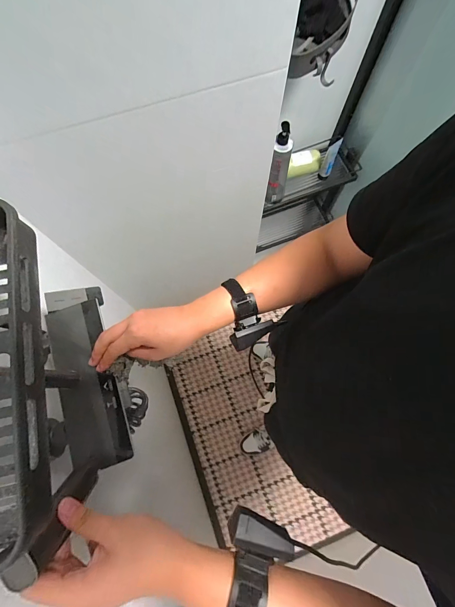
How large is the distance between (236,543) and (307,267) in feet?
1.112

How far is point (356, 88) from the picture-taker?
883 millimetres

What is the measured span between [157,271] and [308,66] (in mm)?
786

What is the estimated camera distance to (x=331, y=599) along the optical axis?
0.290 m

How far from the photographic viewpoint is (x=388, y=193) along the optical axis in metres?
0.323

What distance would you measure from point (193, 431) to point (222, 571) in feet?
3.775

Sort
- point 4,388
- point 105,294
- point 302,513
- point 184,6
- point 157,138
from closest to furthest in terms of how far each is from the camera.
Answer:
point 4,388
point 184,6
point 157,138
point 105,294
point 302,513

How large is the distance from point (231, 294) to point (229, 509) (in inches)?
48.64

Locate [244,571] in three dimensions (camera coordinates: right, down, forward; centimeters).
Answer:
(1.8, 27.3, 29.4)

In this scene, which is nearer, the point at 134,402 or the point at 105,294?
the point at 134,402

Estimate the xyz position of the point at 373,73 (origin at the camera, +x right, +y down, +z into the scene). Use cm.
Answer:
(41.8, -65.9, 82.7)

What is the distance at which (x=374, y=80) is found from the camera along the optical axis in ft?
2.772

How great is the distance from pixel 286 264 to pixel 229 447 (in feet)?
3.922

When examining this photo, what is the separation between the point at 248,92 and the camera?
1.732ft

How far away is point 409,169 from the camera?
0.982 feet

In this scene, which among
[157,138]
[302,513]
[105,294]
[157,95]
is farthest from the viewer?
[302,513]

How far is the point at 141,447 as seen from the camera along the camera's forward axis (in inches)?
50.38

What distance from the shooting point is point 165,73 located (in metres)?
0.492

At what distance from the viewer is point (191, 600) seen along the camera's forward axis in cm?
27.8

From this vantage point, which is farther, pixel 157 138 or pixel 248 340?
pixel 157 138

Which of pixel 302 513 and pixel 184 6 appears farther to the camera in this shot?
pixel 302 513

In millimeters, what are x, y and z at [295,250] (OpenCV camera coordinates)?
(100, -77, 420)

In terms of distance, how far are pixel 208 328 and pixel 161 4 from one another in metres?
0.410
